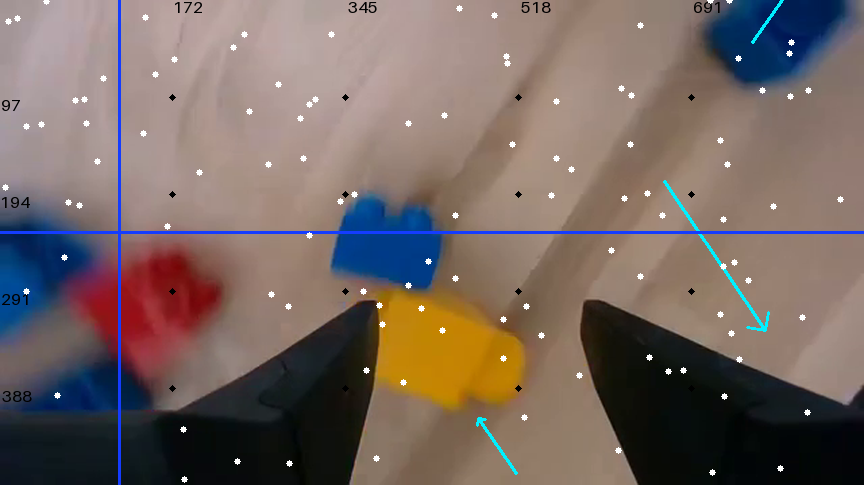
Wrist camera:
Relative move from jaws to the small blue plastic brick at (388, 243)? 25 millimeters to the left, 11 millimeters up and 29 millimeters forward to get there.
